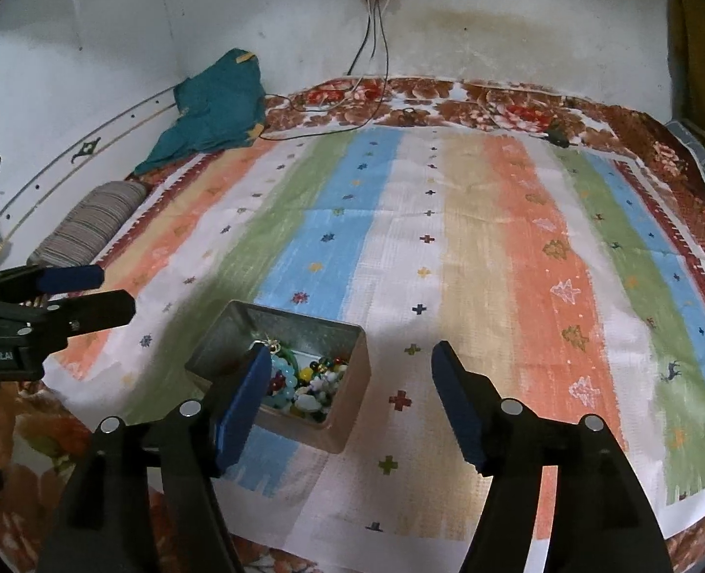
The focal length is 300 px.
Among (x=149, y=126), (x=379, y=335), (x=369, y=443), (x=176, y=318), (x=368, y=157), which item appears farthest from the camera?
(x=149, y=126)

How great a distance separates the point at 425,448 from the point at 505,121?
82.9 cm

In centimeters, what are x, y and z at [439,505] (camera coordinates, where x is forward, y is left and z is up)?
(17.4, -6.3, -16.4)

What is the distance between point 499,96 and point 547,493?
97.9 centimetres

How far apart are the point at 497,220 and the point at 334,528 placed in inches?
16.58

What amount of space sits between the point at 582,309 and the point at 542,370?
0.108 meters

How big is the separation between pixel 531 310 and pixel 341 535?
0.290 meters

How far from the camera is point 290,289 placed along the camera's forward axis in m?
0.367

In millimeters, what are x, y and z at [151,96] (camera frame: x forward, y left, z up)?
(840, 833, 768)

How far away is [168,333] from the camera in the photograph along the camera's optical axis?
326 mm

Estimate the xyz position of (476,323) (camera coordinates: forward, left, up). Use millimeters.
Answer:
(295, -130, -39)

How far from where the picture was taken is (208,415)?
0.238 feet

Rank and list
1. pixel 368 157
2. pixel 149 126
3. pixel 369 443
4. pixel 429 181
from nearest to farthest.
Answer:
1. pixel 369 443
2. pixel 429 181
3. pixel 368 157
4. pixel 149 126

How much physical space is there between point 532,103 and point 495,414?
999 millimetres

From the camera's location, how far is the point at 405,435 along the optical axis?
0.725 ft

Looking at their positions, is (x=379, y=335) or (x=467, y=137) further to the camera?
(x=467, y=137)

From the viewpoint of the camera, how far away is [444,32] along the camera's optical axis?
0.684 meters

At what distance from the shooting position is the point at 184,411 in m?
0.072

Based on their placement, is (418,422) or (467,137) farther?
(467,137)

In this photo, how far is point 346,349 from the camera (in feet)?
0.866

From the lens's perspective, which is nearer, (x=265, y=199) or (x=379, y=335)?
(x=379, y=335)

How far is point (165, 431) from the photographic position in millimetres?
63

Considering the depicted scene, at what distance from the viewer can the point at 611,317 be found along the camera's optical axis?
0.260 metres
